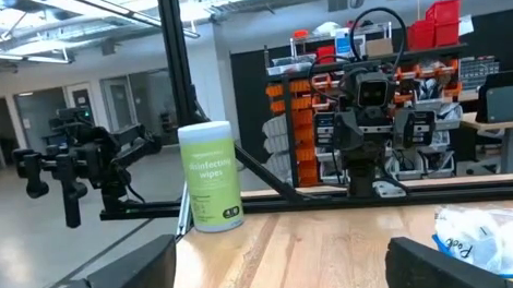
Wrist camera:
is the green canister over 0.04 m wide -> Yep
